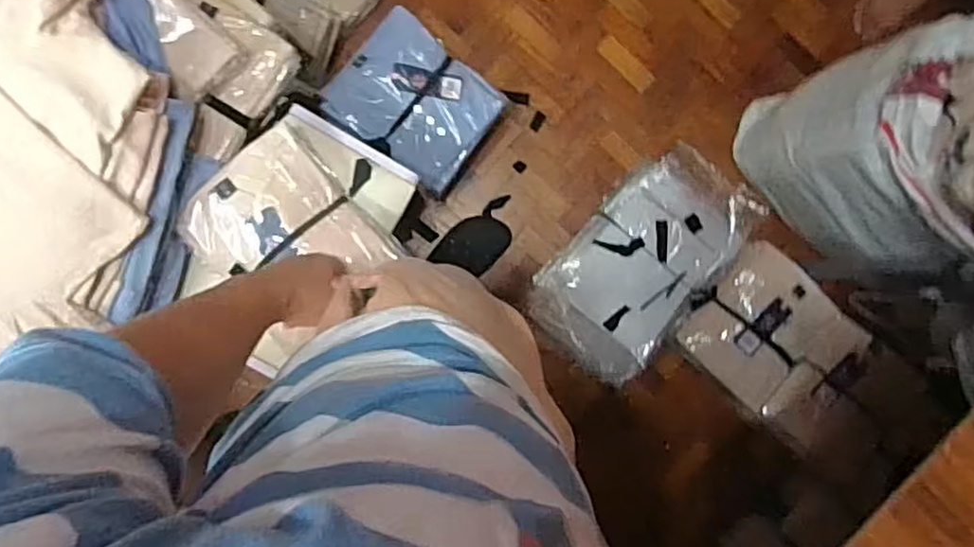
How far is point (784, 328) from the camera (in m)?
1.28
